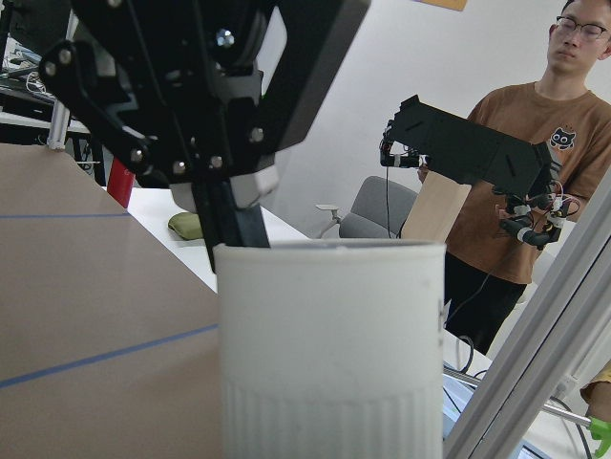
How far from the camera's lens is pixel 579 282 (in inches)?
16.69

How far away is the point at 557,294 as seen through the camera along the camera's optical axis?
0.436 meters

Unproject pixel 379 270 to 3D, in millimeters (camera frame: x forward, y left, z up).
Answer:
(129, -21, -12)

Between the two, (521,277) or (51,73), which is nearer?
(51,73)

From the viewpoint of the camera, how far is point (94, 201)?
38.78 inches

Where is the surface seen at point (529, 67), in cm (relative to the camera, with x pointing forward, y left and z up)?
(219.3, -110.8, 79.8)

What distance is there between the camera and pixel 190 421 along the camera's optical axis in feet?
1.735

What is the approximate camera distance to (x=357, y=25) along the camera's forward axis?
150 mm

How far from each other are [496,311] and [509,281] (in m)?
0.119

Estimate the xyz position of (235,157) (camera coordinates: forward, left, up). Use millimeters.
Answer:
(160, 26, 26)

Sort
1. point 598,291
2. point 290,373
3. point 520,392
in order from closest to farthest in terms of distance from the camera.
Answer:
point 290,373 < point 598,291 < point 520,392

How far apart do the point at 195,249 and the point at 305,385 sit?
1080mm

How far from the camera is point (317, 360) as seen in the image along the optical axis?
5.06 inches

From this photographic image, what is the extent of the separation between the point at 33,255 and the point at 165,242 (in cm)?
42.9

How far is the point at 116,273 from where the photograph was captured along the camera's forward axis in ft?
2.497

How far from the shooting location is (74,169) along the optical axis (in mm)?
1110

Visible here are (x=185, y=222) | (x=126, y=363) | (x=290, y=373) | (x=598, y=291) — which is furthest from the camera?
(x=185, y=222)

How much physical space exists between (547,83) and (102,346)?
154.3 cm

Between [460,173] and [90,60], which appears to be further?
[460,173]

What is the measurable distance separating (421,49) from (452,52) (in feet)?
0.619

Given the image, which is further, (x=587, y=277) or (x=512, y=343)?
(x=512, y=343)

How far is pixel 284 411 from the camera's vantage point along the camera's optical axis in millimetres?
133

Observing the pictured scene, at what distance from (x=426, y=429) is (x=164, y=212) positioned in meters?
1.262
